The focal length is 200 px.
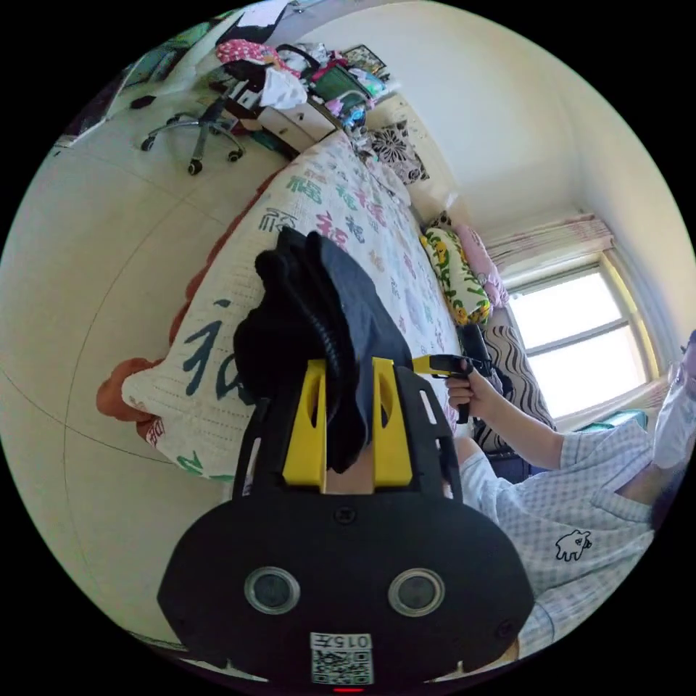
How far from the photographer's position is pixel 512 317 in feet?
6.035

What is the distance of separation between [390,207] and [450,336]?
0.994 metres

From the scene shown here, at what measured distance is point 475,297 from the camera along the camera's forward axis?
5.093 ft

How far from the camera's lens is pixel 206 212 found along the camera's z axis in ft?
2.192

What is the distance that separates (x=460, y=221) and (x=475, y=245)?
0.762m

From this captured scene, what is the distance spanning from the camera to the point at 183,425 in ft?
0.541

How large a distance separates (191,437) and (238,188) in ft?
4.303

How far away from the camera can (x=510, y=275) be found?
1.853 metres

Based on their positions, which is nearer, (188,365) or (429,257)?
(188,365)

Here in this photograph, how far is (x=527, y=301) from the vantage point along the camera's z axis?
184.7 centimetres

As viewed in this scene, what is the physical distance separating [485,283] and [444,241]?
22.17 inches

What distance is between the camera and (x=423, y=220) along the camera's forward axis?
6.774 feet

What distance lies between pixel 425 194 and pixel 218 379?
267.1 centimetres

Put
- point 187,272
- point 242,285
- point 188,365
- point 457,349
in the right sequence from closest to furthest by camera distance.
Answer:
point 188,365 → point 242,285 → point 187,272 → point 457,349

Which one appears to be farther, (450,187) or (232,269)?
(450,187)

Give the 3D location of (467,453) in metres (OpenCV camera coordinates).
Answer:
(0.559, 0.468, 0.810)

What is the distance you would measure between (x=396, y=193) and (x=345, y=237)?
55.70 inches

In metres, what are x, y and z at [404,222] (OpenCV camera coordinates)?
(0.409, -1.013, 1.320)

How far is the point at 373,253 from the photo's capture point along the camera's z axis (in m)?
0.614

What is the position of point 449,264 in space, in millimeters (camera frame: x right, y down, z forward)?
(927, -849, 1649)

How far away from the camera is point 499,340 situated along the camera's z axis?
63.20 inches

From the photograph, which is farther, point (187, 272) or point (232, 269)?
point (187, 272)

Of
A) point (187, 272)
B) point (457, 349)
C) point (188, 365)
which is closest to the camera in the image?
point (188, 365)
